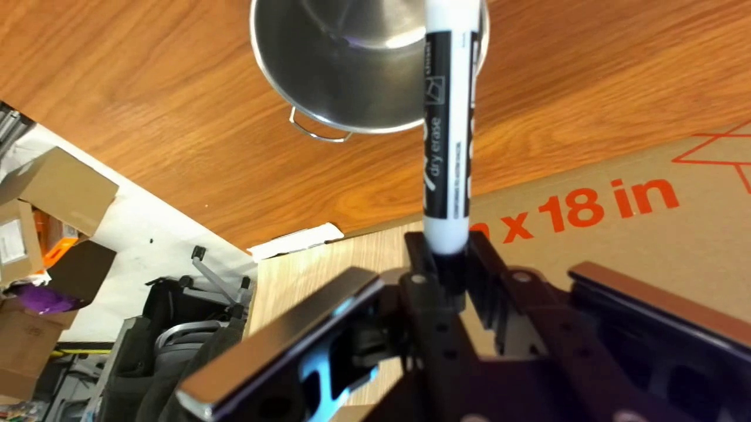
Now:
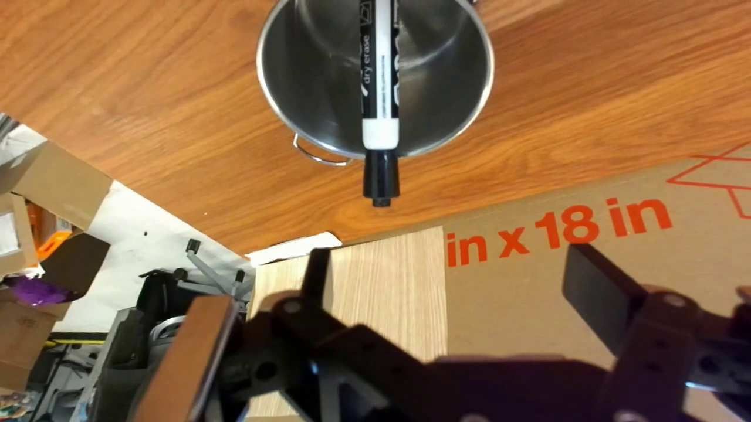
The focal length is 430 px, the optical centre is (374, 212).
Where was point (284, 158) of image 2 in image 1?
[284, 144]
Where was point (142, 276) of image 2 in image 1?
[148, 284]
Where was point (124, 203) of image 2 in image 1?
[130, 210]
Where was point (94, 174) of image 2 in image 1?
[99, 181]
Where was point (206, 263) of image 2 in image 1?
[212, 270]
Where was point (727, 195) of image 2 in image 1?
[735, 172]
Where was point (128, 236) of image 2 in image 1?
[134, 244]
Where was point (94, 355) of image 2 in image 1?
[100, 365]
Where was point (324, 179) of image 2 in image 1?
[324, 166]
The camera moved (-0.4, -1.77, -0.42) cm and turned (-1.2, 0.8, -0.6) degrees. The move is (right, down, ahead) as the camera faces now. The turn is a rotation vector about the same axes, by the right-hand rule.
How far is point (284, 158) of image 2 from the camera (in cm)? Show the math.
Match in image 1: (284, 144)
Lens distortion: small
With the camera's turn undone = (284, 144) rotated by (1.2, -0.8, 0.6) degrees = (278, 134)
Shift in y = 134 - 158 = -24 px
Pixels from centre = 134 - 212 = -78 px
Depth = (focal length * move down - pixels from centre * move ahead) / shift = (430 * (-1.77) - (-78) * (-0.42)) / (-24) = (-761.1 - 32.76) / (-24) = -793.86 / (-24) = 33.1 cm
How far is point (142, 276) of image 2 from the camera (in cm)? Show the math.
Match in image 1: (148, 284)
Lens distortion: small
With the camera's turn undone = (148, 284) rotated by (1.2, -0.8, 0.6) degrees = (140, 273)
Shift in y = 273 - 276 = -3 px, too small to triangulate
Depth: about 221.1 cm
